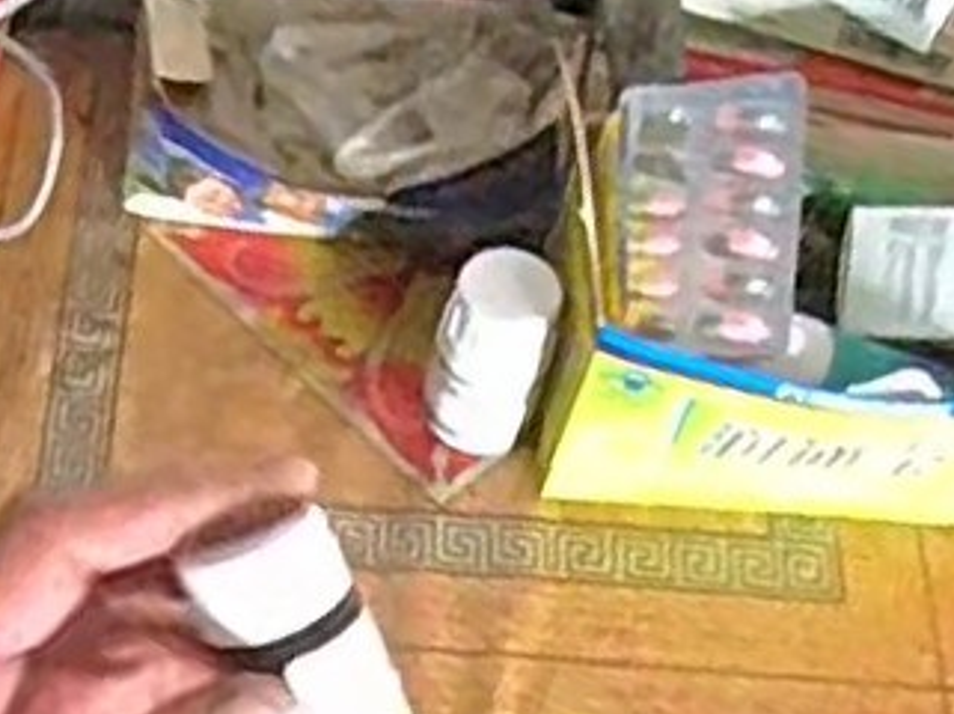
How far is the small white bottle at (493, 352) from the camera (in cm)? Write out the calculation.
Edge pixels: (523, 249), (458, 452)
Physical size ≈ 7.0 cm
Apparent size = √((523 - 458)² + (452 - 249)²) = 213 px
Focal length ≈ 1820 px
Depth = focal length · physical size / apparent size = 1820 · 7.0 / 213 = 59.8 cm
